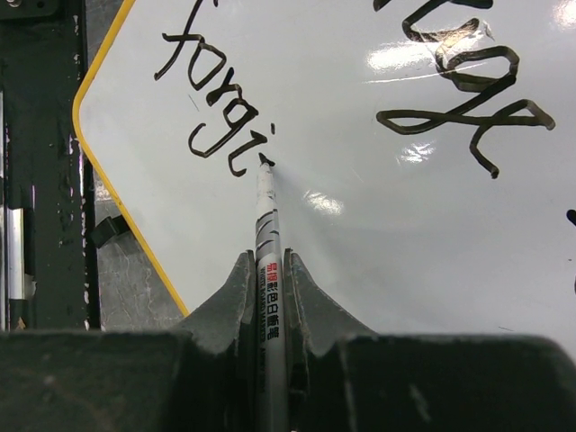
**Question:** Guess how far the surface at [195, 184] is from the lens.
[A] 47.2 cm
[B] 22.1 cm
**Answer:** B

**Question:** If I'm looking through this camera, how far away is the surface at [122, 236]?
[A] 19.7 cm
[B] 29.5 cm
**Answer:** B

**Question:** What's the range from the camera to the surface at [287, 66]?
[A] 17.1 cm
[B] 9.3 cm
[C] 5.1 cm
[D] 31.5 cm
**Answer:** A

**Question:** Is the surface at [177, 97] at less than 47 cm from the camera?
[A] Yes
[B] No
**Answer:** A

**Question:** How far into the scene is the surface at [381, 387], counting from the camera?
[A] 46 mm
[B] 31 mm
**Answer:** B

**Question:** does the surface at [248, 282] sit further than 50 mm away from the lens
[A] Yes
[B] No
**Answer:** A

